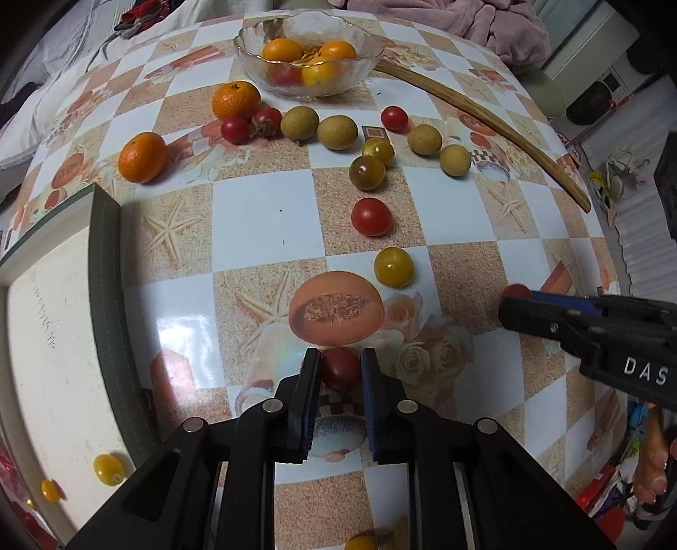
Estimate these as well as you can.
Prompt: Where along the depth axis is pixel (407, 365), counting from the camera? A rough figure will do.
Response: 14 cm.

Prompt: How much greater is the camera distance to pixel (409, 335) than to pixel (480, 430)? A rough figure will do.
Response: 8 cm.

Prompt: I'd like the distance from the camera to pixel (311, 141). A rough figure will do.
Response: 17 cm.

Prompt: What's the z-distance of pixel (401, 169) from the camera? A rough figure will do.
Response: 17 cm.

Prompt: In this picture, how far from the camera is pixel (540, 414)? A rough figure will do.
Response: 15 cm.

Prompt: If I'm looking through this camera, how far away is pixel (554, 364)? A rough figure will do.
Response: 16 cm.

